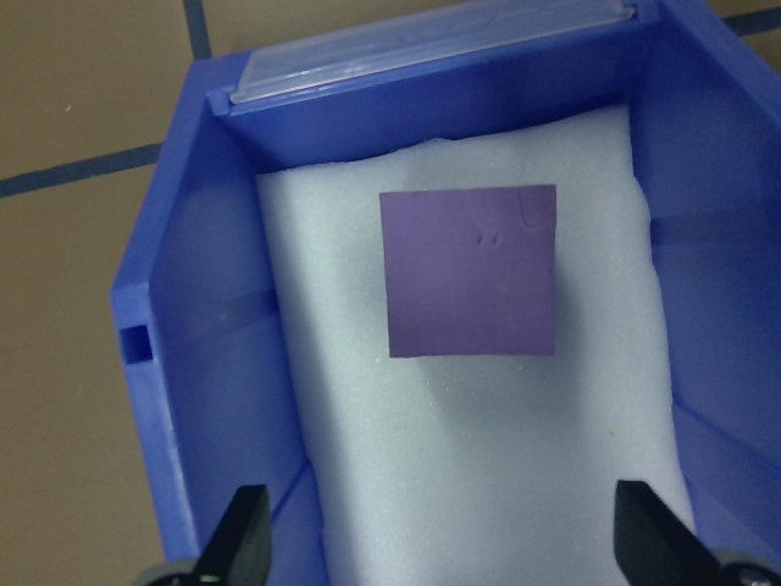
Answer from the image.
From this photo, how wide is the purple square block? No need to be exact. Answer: 0.06 meters.
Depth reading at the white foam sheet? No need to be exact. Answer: 0.26 meters.
